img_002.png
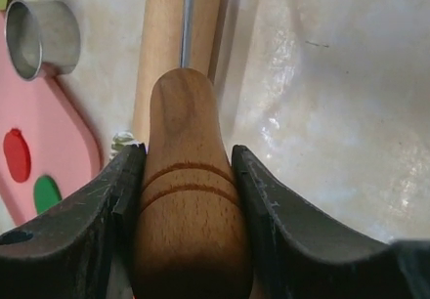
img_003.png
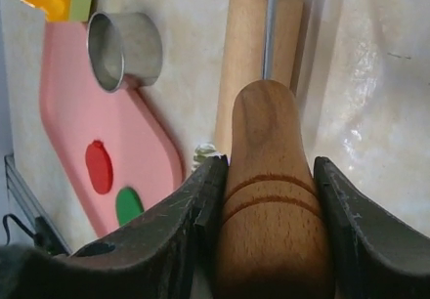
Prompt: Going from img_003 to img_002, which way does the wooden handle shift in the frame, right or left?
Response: Left.

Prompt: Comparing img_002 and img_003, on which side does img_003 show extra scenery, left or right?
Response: Left.

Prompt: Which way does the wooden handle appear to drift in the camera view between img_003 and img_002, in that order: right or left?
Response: Left.

